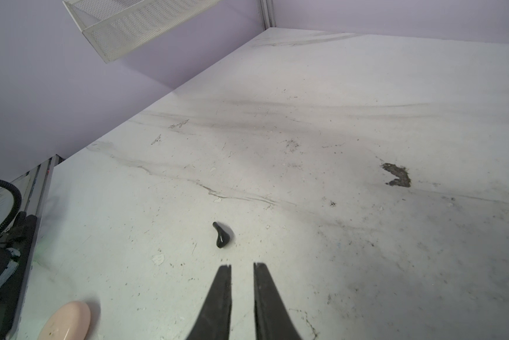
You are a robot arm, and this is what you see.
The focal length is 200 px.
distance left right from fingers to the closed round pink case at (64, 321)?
7.0 inches to the left
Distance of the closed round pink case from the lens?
7.8 inches
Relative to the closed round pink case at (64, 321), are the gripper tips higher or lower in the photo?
higher
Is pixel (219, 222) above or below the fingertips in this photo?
above
